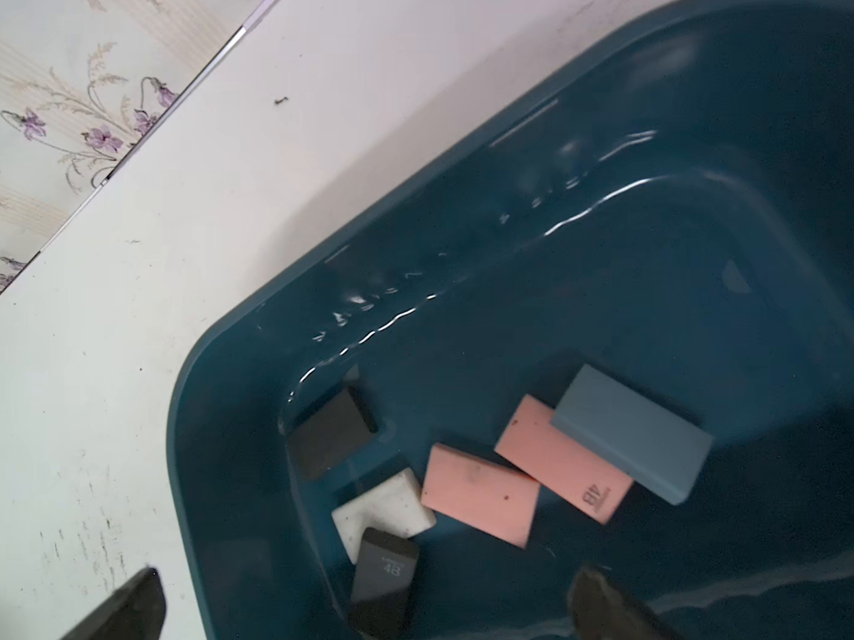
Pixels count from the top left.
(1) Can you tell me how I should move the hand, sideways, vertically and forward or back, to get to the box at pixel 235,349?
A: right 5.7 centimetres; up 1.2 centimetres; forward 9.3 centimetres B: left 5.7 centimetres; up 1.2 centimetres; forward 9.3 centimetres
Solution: B
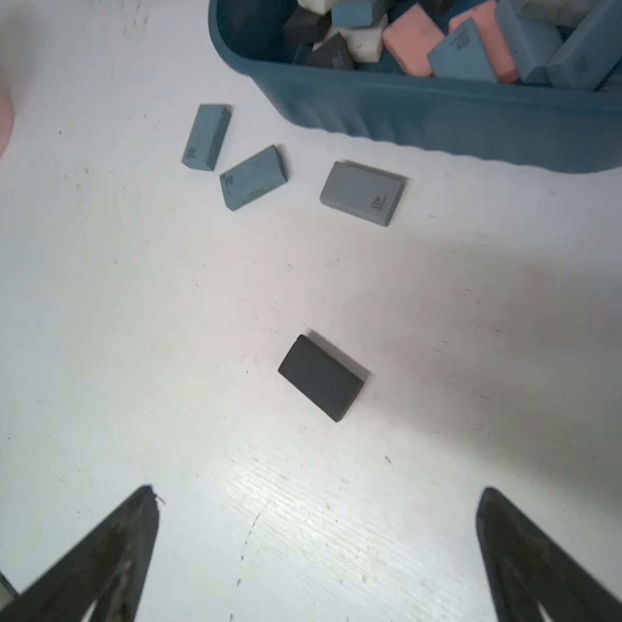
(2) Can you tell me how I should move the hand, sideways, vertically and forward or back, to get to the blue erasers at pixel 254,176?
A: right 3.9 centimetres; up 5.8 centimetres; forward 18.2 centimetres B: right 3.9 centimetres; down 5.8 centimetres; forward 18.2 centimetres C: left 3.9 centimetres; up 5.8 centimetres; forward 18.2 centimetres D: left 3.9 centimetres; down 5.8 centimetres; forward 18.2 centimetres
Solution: C
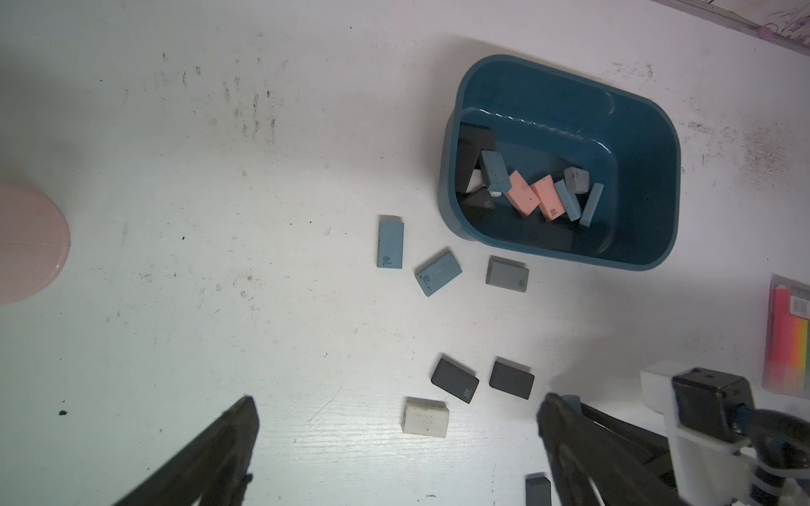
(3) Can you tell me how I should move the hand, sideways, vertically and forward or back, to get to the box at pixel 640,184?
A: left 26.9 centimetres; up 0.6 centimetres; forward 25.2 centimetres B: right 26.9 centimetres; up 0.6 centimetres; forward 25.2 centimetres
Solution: B
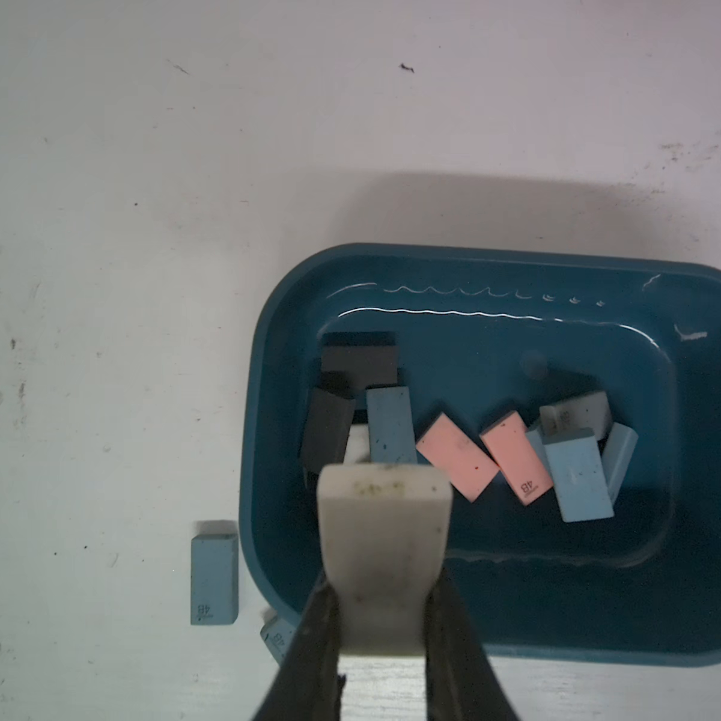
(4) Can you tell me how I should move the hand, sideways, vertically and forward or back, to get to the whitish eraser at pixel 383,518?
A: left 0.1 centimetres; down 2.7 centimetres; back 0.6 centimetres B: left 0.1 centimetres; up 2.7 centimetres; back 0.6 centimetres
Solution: B
